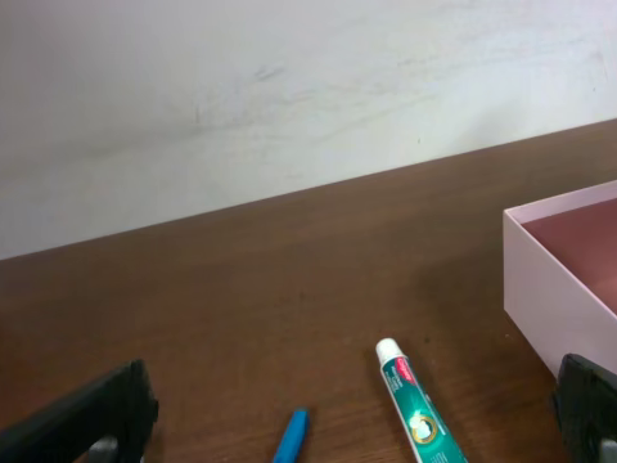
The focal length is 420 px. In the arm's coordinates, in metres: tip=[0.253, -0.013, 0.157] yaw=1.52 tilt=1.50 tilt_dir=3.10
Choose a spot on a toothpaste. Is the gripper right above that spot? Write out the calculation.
Toothpaste: at (435, 439)
Where the gripper would land: below the picture
Gap right in the picture ~ 0.016 m
Gap up in the picture ~ 0.079 m
Picture right, in the arm's axes = (cos(yaw), sin(yaw)) = (cos(1.52), sin(1.52)) = (0.051, 0.999)
Picture up, in the arm's axes = (-sin(yaw), cos(yaw)) = (-0.999, 0.051)
Move = gap right * picture right + gap up * picture up = 0.016 * (0.051, 0.999) + 0.079 * (-0.999, 0.051) = (-0.078, 0.020) m
Target = tip + move = (0.253, -0.013) + (-0.078, 0.020) = (0.175, 0.007) m
Distance to move = sqrt((-0.078)**2 + 0.020**2) = 0.081 m
Lined up (within 0.02 m)? 0.081 >= 0.02, so no
